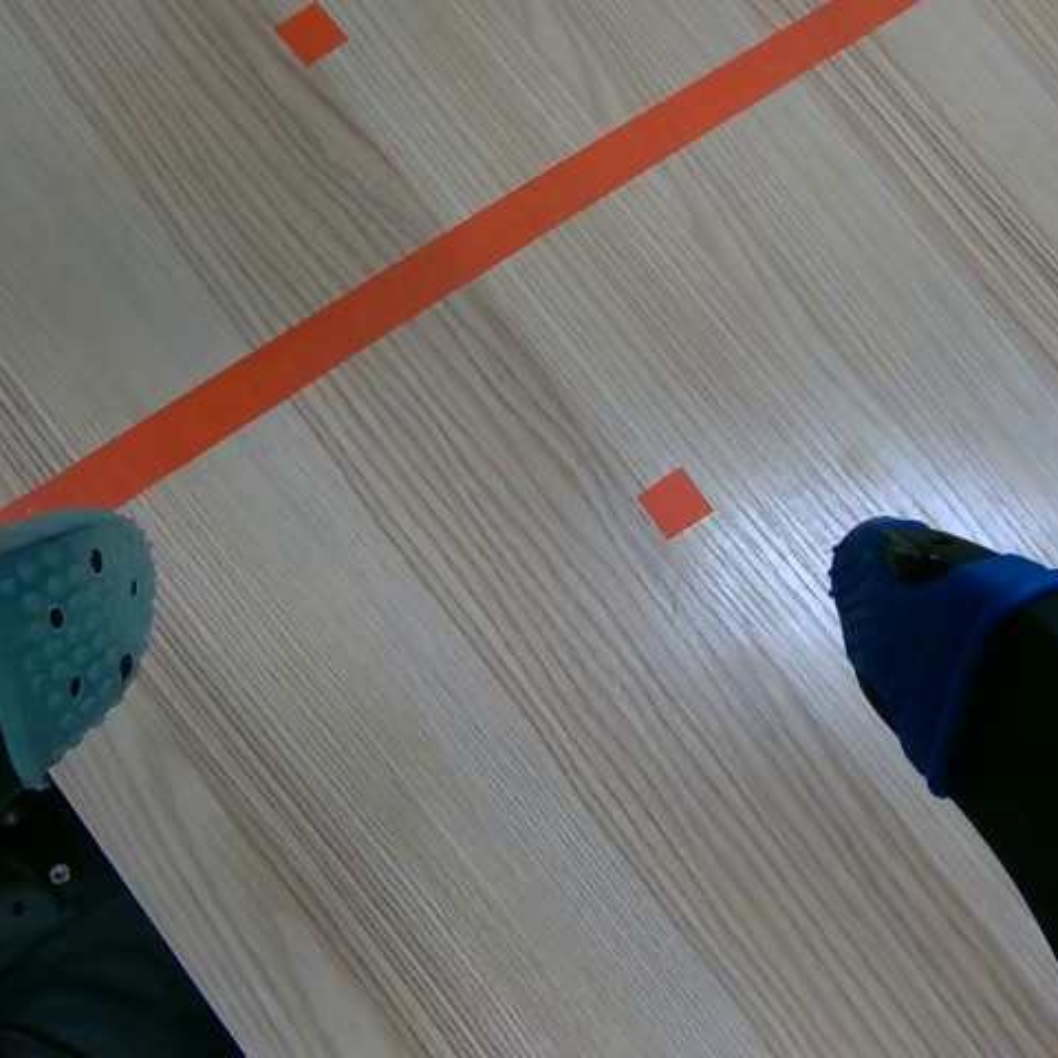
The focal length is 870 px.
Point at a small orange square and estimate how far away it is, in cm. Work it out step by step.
Location: (675, 501)
Opposite edges: (658, 480), (690, 525)
Apparent size = sqrt((690 - 658)**2 + (525 - 480)**2) = 55 px
Real size ~ 1.9 cm
Distance = focal length * real size / apparent size = 870 * 1.9 / 55 = 30.1 cm
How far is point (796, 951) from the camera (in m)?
0.28
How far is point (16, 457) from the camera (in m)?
0.28
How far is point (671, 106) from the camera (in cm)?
33.7
